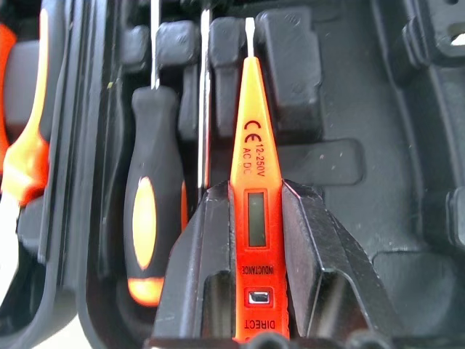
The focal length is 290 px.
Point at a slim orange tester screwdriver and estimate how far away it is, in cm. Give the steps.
Location: (256, 183)
Opposite edges: (230, 180), (281, 178)
Apparent span = √((281 − 230)² + (180 − 178)²) = 51 px
Physical span ≈ 1.7 cm
Depth = focal length × physical span / apparent span = 290 × 1.7 / 51 = 9.7 cm
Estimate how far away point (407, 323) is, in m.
0.101
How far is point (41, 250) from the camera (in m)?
0.105
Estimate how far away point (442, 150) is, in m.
0.097
